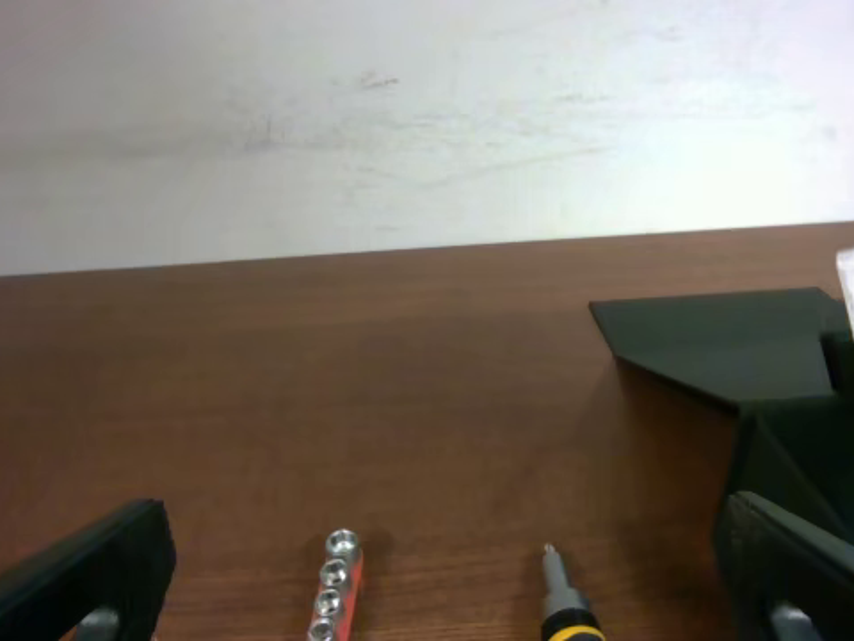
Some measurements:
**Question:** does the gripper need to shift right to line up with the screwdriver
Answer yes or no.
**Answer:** yes

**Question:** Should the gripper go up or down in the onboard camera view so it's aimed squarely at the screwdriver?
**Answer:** down

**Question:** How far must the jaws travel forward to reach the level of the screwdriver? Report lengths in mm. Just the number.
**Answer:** 89

